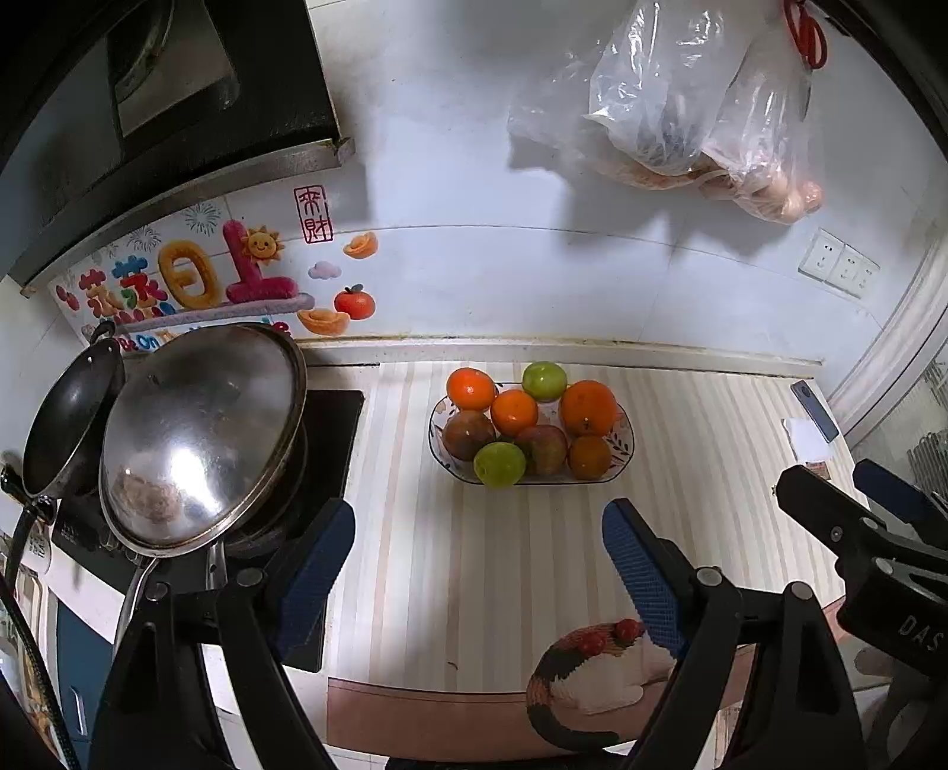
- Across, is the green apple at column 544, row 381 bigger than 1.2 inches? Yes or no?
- yes
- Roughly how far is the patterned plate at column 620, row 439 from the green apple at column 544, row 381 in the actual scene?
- about 5.4 inches
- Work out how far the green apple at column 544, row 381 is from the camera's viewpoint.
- about 18.5 inches
